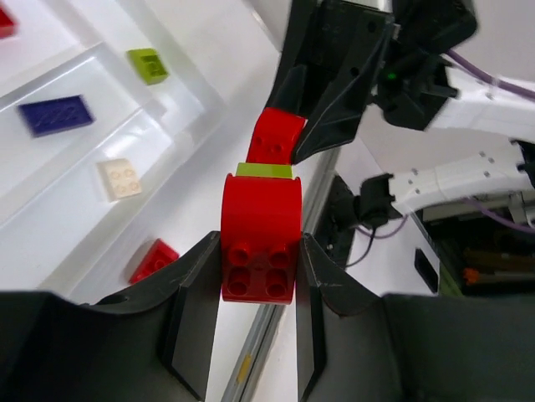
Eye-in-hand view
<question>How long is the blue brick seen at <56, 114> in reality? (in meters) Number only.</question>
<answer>0.063</answer>
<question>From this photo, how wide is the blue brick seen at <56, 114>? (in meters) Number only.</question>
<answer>0.036</answer>
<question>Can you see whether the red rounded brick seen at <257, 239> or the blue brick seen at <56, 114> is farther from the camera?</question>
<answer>blue brick</answer>
